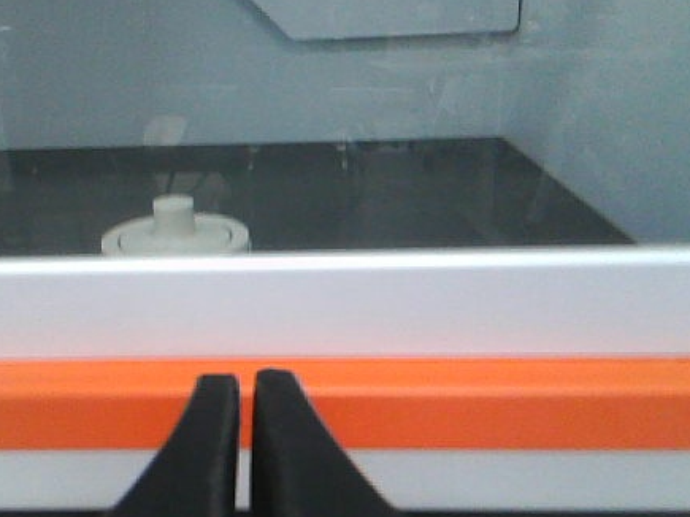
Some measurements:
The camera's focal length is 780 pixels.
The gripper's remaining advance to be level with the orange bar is 129 millimeters.
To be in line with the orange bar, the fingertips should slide 60 millimeters left.
